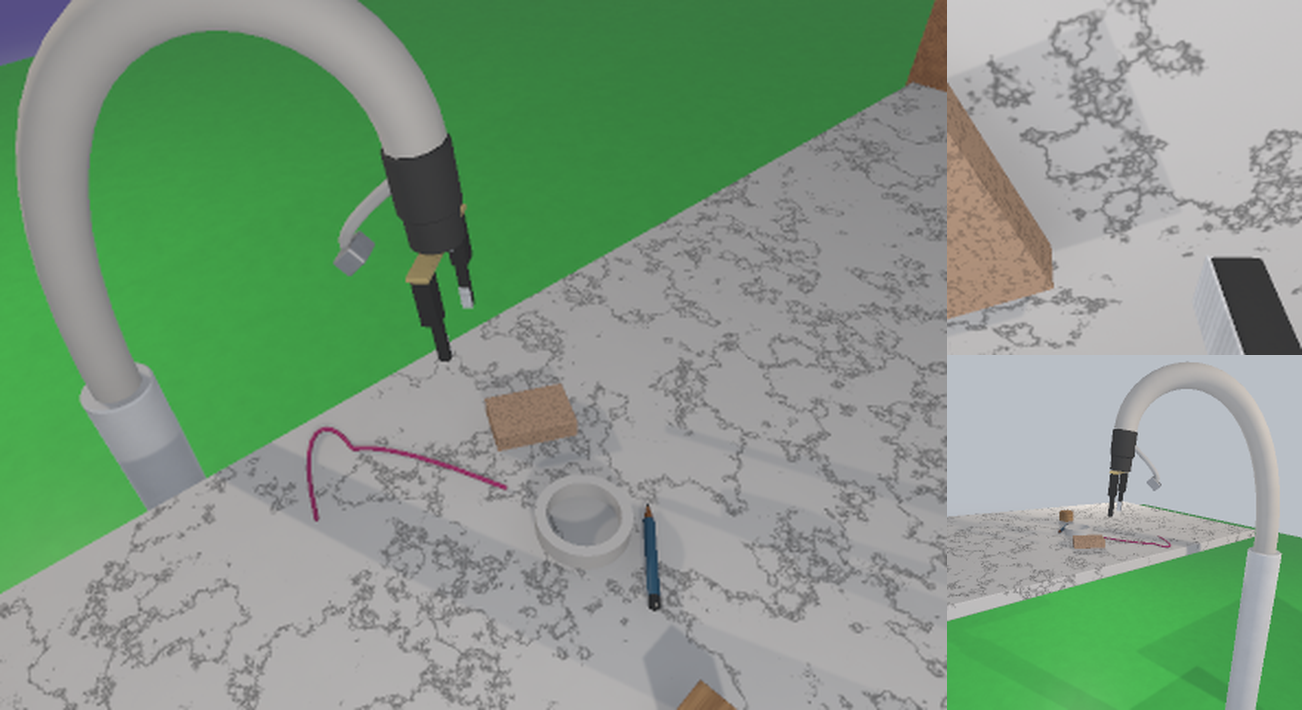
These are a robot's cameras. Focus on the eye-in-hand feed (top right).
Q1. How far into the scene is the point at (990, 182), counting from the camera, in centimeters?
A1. 23.2 centimeters

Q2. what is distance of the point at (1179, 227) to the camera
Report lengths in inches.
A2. 11.3 inches

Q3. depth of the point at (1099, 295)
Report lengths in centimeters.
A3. 31.2 centimeters

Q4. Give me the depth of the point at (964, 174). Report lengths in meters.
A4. 0.218 meters

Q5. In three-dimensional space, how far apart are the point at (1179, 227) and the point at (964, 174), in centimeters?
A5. 10.5 centimeters

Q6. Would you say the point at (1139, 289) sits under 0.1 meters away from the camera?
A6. No

